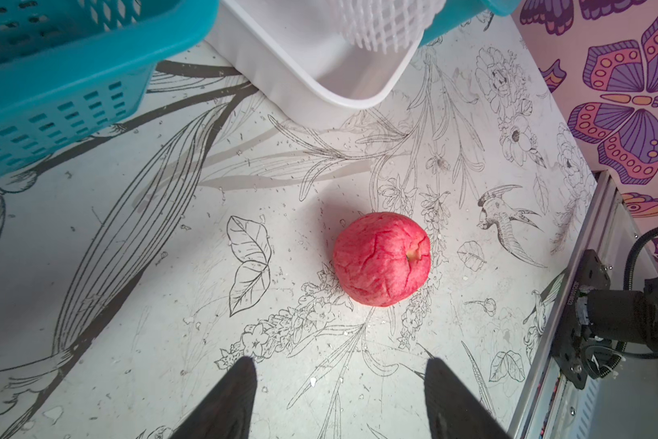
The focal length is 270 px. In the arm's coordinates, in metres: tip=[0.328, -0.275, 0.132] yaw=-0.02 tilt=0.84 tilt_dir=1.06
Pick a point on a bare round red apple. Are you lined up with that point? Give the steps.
Bare round red apple: at (384, 246)
Going straight down, the gripper lands at: (266, 330)
Offset right in the picture: about 0.061 m
Offset up in the picture: about 0.053 m
Picture right, in the arm's axes = (cos(yaw), sin(yaw)) = (cos(-0.02), sin(-0.02)) = (1.000, -0.020)
Picture up, in the arm's axes = (-sin(yaw), cos(yaw)) = (0.020, 1.000)
Move = offset right * picture right + offset up * picture up = 0.061 * (1.000, -0.020) + 0.053 * (0.020, 1.000) = (0.062, 0.052) m
Goal = tip + move = (0.328, -0.275) + (0.062, 0.052) = (0.390, -0.223) m
Distance to move = sqrt(0.062^2 + 0.052^2) = 0.081 m
Lined up (within 0.02 m)? 0.081 >= 0.02, so no
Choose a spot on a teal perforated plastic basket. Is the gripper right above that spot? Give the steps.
Teal perforated plastic basket: at (76, 24)
Going straight down, the gripper lands at: (266, 330)
Offset right in the picture: about -0.133 m
Offset up in the picture: about 0.179 m
Picture right, in the arm's axes = (cos(yaw), sin(yaw)) = (cos(-0.02), sin(-0.02)) = (1.000, -0.020)
Picture up, in the arm's axes = (-sin(yaw), cos(yaw)) = (0.020, 1.000)
Move = offset right * picture right + offset up * picture up = -0.133 * (1.000, -0.020) + 0.179 * (0.020, 1.000) = (-0.129, 0.182) m
Goal = tip + move = (0.328, -0.275) + (-0.129, 0.182) = (0.199, -0.093) m
Distance to move = sqrt((-0.129)^2 + 0.182^2) = 0.223 m
Lined up (within 0.02 m)? 0.223 >= 0.02, so no
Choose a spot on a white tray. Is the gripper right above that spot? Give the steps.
White tray: at (284, 63)
Going straight down, the gripper lands at: (266, 330)
Offset right in the picture: about -0.014 m, ignoring height (the point only appears right of the landing spot because of the viewpoint)
Offset up in the picture: about 0.156 m
Picture right, in the arm's axes = (cos(yaw), sin(yaw)) = (cos(-0.02), sin(-0.02)) = (1.000, -0.020)
Picture up, in the arm's axes = (-sin(yaw), cos(yaw)) = (0.020, 1.000)
Move = offset right * picture right + offset up * picture up = -0.014 * (1.000, -0.020) + 0.156 * (0.020, 1.000) = (-0.011, 0.156) m
Goal = tip + move = (0.328, -0.275) + (-0.011, 0.156) = (0.317, -0.119) m
Distance to move = sqrt((-0.011)^2 + 0.156^2) = 0.156 m
Lined up (within 0.02 m)? 0.156 >= 0.02, so no
